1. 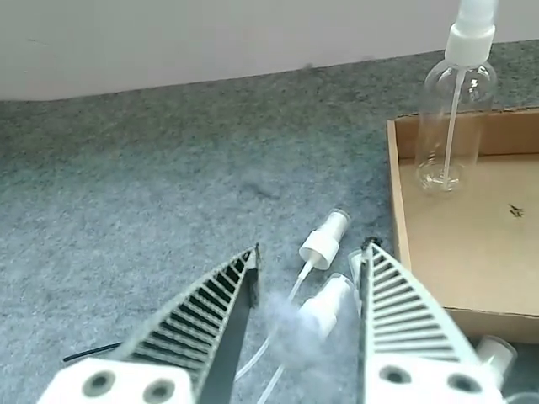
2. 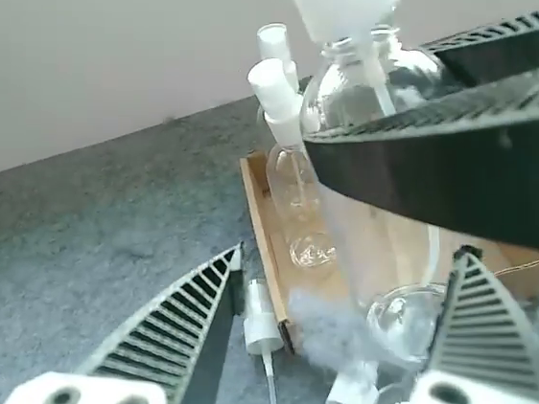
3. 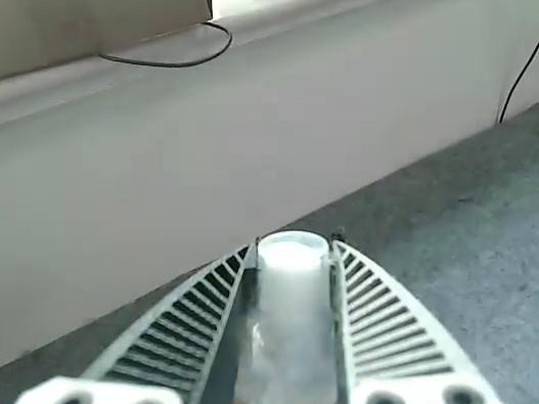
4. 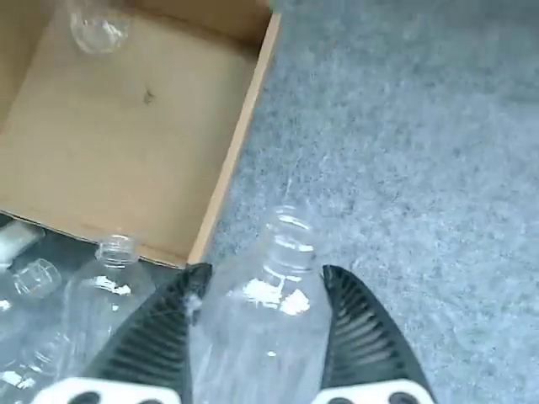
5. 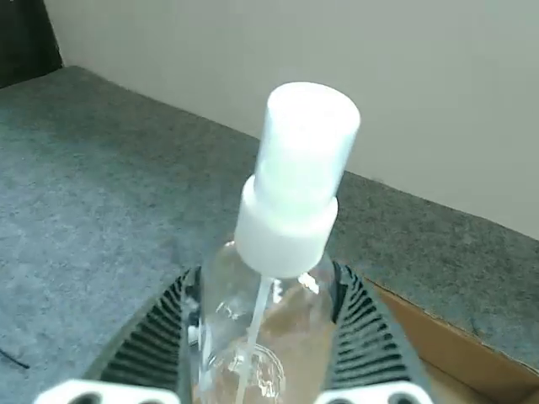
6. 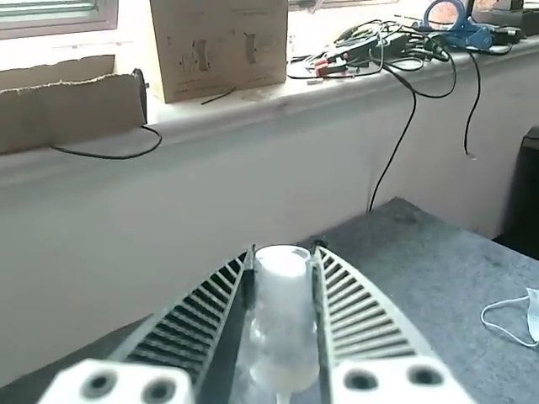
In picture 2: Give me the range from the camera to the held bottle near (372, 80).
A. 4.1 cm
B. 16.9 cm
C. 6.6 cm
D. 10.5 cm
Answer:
D
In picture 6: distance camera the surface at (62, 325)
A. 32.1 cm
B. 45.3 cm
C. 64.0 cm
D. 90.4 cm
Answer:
B
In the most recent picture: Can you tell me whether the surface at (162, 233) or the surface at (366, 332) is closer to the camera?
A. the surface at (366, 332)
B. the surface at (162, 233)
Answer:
A
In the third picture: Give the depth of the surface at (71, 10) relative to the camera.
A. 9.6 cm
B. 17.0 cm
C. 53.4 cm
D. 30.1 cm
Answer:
D
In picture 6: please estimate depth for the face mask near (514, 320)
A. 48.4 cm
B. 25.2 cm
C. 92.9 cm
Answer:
A
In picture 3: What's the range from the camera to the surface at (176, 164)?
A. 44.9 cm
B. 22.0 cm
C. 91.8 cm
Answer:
A
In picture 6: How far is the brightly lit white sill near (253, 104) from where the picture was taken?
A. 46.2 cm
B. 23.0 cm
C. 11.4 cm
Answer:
A
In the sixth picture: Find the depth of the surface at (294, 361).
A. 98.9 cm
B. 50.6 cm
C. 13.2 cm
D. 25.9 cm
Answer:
C
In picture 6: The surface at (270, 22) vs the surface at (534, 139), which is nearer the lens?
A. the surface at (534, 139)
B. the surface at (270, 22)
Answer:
B
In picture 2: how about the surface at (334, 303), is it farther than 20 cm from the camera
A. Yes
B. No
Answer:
A
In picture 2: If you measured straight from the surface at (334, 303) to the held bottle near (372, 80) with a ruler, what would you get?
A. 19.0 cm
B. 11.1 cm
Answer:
A
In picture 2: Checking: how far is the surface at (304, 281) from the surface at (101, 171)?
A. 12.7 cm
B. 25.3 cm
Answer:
B
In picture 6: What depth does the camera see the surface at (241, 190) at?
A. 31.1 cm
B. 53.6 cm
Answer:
B
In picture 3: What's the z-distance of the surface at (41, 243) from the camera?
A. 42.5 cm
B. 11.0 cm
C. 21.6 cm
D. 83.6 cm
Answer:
A
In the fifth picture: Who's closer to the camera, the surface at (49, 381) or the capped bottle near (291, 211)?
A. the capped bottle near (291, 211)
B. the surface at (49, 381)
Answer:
A
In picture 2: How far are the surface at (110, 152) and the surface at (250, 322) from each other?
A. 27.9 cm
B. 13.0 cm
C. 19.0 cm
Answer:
A
